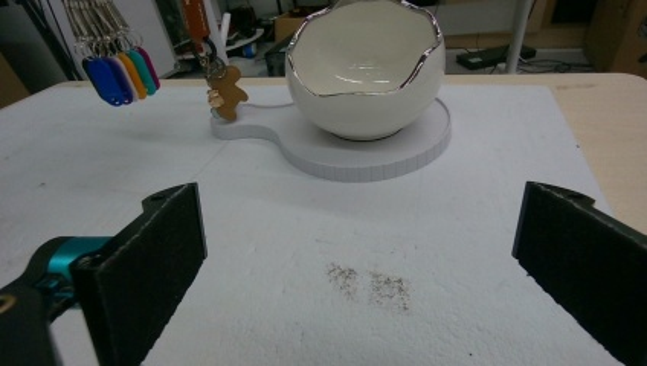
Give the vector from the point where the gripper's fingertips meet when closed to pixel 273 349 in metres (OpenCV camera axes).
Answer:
(-0.034, 0.079, 0.060)

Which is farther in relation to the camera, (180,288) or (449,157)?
(449,157)

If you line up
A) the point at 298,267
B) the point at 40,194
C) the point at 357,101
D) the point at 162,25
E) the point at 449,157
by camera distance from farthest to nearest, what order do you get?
the point at 162,25 > the point at 40,194 > the point at 449,157 > the point at 357,101 > the point at 298,267

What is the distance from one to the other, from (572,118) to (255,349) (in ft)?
1.185

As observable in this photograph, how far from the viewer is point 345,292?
7.65 inches

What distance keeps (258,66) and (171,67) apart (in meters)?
0.653

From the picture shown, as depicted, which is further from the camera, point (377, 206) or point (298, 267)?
point (377, 206)

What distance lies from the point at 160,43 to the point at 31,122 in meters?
1.822

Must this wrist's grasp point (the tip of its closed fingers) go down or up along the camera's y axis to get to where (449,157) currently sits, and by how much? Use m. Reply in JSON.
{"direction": "up", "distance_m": 0.030}

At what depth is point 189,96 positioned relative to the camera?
1.546ft

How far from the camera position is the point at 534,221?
0.086m

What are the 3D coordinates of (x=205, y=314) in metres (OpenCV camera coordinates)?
(-0.069, 0.077, 0.194)

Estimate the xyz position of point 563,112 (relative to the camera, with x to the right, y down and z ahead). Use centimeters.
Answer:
(25.2, -7.5, 34.3)

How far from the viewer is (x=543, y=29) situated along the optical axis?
202.6 cm

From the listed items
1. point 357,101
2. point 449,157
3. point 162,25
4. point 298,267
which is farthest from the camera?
point 162,25

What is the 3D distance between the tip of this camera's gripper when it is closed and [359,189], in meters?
0.154

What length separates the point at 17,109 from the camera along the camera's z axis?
1.765ft

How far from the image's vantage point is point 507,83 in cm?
42.0

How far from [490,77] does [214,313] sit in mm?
444

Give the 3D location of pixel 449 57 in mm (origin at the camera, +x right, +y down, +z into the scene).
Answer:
(819, -817, 2126)

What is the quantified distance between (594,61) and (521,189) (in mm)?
2163

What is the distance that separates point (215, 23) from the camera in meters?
0.307

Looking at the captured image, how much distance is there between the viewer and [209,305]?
19.9 cm

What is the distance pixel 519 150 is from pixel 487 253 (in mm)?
124

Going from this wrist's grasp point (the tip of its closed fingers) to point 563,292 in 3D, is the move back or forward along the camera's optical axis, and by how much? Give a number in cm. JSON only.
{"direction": "back", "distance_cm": 3.5}

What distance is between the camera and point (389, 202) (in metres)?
0.250

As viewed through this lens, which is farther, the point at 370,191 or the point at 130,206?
the point at 130,206
